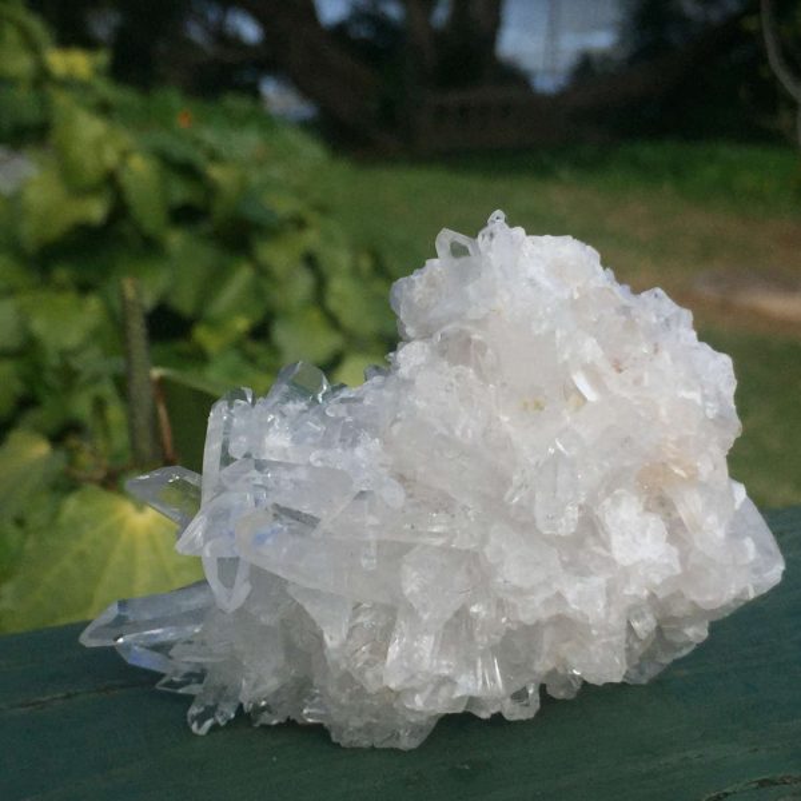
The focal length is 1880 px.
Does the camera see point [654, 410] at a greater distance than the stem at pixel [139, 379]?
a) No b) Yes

a) No

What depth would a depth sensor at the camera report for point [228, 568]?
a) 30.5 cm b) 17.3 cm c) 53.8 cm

c) 53.8 cm

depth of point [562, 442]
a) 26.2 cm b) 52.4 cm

b) 52.4 cm

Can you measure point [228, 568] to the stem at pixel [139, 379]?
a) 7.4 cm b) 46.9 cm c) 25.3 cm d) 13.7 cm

c) 25.3 cm

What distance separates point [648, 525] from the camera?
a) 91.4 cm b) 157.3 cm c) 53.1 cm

c) 53.1 cm

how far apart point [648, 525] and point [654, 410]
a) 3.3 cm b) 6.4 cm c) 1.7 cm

a) 3.3 cm

